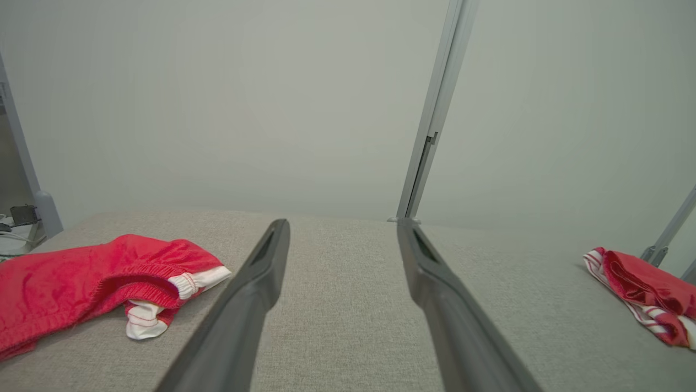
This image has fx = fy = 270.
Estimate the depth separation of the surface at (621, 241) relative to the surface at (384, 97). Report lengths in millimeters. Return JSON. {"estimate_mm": 259}
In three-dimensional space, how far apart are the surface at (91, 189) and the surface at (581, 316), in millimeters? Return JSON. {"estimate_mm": 1054}
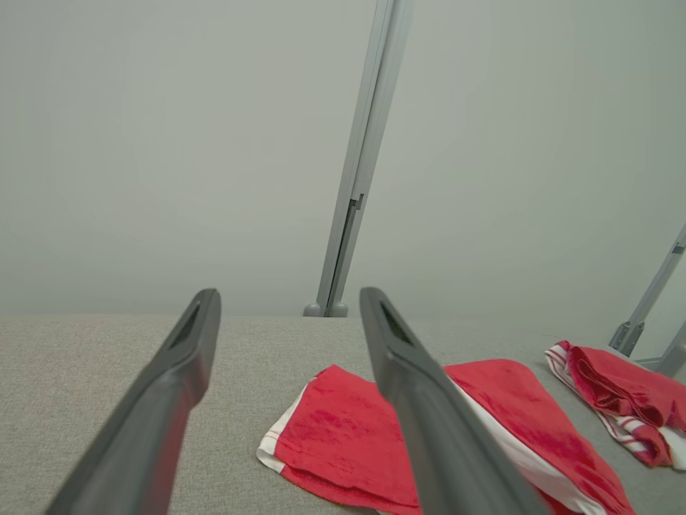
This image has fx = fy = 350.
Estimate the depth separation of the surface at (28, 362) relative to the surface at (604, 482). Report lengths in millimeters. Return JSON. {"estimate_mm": 42}
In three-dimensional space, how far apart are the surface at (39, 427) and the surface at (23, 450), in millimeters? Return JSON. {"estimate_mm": 21}
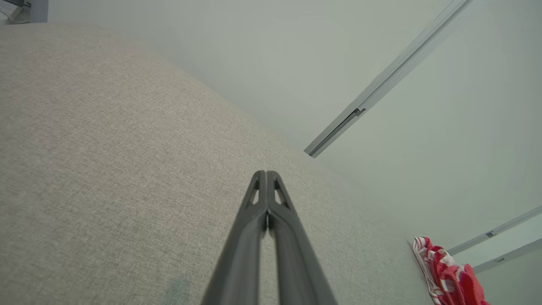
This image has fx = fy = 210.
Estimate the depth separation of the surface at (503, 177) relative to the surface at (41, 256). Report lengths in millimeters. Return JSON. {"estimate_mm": 702}
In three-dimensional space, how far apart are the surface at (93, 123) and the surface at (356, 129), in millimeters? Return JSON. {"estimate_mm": 763}
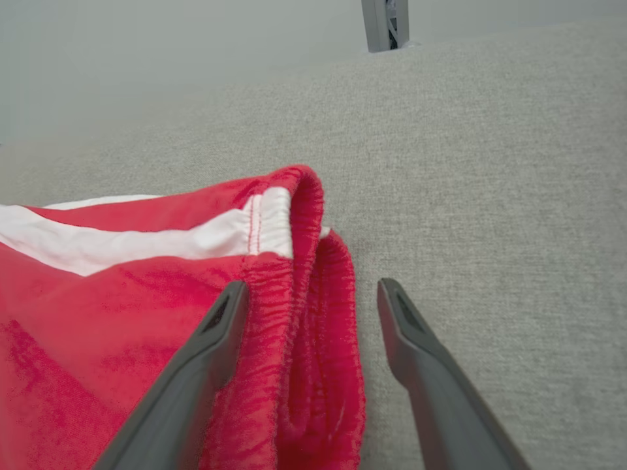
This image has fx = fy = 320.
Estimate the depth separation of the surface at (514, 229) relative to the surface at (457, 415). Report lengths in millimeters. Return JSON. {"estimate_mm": 75}
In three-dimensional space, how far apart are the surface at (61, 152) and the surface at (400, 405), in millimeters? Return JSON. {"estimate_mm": 402}
